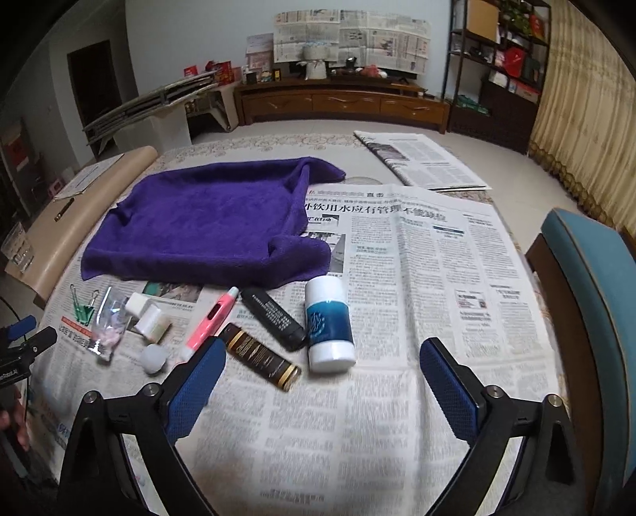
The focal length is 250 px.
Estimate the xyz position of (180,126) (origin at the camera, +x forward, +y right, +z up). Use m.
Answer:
(1.260, -0.982, 1.002)

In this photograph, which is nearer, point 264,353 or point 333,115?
point 264,353

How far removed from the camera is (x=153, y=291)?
24.0 cm

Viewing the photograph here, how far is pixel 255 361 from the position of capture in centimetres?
18.6

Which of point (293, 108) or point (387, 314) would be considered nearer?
point (387, 314)

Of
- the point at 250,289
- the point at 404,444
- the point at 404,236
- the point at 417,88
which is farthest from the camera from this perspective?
the point at 417,88

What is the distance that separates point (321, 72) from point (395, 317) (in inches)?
81.69

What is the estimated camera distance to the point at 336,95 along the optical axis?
1.62 metres

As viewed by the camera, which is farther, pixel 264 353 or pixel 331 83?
pixel 331 83

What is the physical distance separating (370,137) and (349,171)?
0.18 metres

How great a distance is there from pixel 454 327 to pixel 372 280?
9.7cm

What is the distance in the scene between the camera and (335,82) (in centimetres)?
152.8

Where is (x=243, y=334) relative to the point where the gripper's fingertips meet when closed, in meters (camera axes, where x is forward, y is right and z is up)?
(0.072, -0.070, -0.019)

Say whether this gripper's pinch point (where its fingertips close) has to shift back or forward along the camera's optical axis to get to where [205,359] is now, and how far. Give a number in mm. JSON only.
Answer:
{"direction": "back", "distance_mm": 42}

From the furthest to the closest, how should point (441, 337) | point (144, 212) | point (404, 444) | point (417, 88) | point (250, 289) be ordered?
point (417, 88), point (144, 212), point (250, 289), point (441, 337), point (404, 444)

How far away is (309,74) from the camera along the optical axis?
59.17 inches

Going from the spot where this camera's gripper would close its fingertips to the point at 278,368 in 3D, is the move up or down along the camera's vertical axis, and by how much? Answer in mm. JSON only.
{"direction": "down", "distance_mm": 41}

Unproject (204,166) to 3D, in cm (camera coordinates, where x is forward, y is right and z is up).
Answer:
(35.8, -20.2, 18.0)

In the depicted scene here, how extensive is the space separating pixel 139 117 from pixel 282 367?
160.4 centimetres

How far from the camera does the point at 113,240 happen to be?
0.927 feet

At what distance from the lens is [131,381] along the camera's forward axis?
172 millimetres

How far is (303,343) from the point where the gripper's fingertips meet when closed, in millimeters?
79

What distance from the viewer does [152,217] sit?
12.83 inches

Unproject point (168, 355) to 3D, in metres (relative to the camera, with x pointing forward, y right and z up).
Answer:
(0.194, -0.150, -0.082)

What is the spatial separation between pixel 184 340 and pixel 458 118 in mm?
2448

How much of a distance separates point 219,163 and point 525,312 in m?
0.49

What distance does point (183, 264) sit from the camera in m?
0.22
